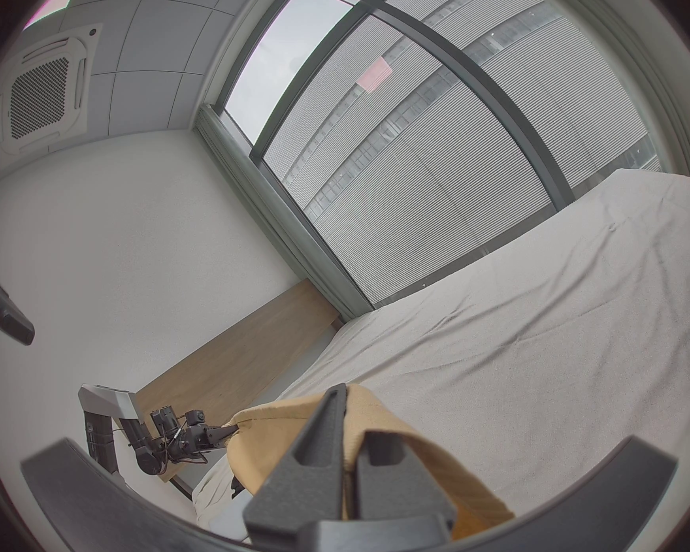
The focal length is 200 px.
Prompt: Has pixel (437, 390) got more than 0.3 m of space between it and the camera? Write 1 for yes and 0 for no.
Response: 1

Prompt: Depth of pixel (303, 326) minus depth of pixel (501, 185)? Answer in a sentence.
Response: It's 0.502 m deeper.

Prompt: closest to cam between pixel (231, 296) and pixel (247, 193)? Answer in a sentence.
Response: I'd say pixel (231, 296).

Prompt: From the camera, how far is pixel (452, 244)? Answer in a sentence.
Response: Its depth is about 1.086 m.

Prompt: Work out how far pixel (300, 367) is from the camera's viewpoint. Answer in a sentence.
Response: The camera is 1.174 m from pixel (300, 367).

